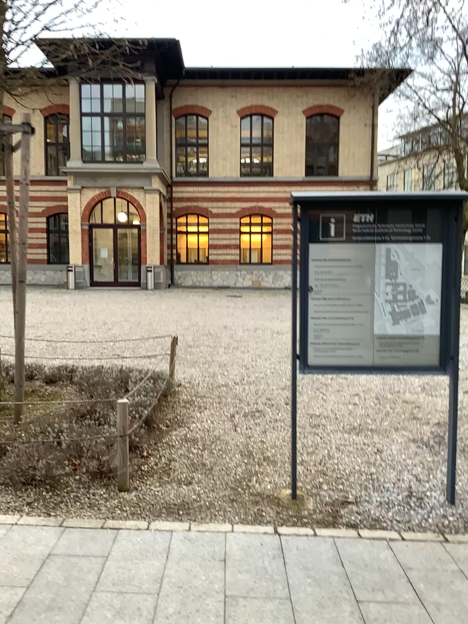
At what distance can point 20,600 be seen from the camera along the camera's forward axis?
243 cm

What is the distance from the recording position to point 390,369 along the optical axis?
3.58m

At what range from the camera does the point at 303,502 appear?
11.8 feet

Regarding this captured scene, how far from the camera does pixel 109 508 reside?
3380 millimetres

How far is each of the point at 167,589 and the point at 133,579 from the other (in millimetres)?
188

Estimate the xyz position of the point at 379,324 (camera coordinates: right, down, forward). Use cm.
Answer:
(95, 8, 362)

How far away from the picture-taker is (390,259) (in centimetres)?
357

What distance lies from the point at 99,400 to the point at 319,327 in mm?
2315

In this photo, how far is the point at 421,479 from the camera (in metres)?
3.97

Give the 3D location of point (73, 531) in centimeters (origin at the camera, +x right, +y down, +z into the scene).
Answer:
(-89, 121, 308)

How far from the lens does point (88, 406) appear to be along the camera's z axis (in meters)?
4.83

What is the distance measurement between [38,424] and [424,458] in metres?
2.99

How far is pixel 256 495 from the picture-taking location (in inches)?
145

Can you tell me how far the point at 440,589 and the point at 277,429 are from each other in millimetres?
2293

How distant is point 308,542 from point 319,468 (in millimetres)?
1084

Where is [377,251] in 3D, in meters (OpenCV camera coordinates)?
(0.92, -0.39, 3.57)

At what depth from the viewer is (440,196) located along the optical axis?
136 inches

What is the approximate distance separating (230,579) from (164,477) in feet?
4.34
